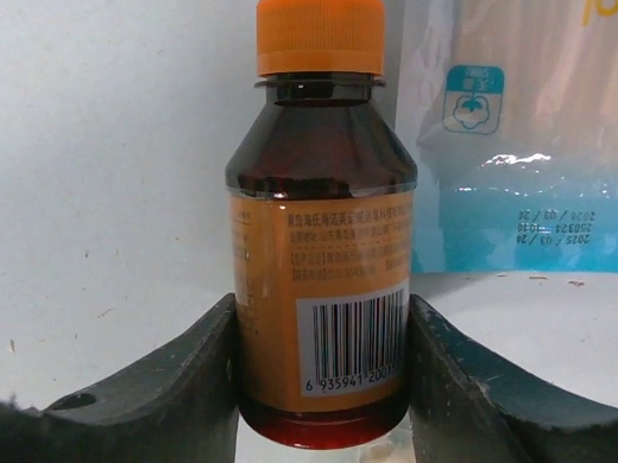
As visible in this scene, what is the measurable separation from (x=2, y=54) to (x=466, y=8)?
0.127m

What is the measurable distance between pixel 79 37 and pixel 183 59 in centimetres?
3.0

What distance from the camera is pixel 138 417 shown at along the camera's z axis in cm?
6.3

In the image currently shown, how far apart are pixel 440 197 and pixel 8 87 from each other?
0.127 m

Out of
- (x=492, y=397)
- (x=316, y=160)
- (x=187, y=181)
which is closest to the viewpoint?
(x=492, y=397)

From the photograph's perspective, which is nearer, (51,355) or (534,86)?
(534,86)

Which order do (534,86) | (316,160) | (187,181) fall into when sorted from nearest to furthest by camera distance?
(316,160) < (534,86) < (187,181)

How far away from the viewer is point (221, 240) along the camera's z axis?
153mm

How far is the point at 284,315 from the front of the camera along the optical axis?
0.109 metres

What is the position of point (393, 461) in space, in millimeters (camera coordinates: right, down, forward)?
(26, 69, 150)

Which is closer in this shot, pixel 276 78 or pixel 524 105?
pixel 276 78

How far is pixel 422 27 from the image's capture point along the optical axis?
0.429ft

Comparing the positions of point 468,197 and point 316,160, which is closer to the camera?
point 316,160

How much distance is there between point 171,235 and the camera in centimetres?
15.4

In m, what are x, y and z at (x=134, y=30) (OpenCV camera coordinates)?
(-0.047, -0.055, 0.142)

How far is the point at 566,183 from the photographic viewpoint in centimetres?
13.4

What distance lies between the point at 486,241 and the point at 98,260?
11.6 cm

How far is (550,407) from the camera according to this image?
0.066 metres

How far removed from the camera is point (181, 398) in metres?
0.078

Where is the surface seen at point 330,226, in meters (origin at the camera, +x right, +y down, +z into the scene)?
(0.005, -0.001, 0.104)

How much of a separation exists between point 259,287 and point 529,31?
0.089 m

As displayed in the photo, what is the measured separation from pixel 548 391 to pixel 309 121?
0.067 metres

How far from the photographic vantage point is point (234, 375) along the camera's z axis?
11.8 cm
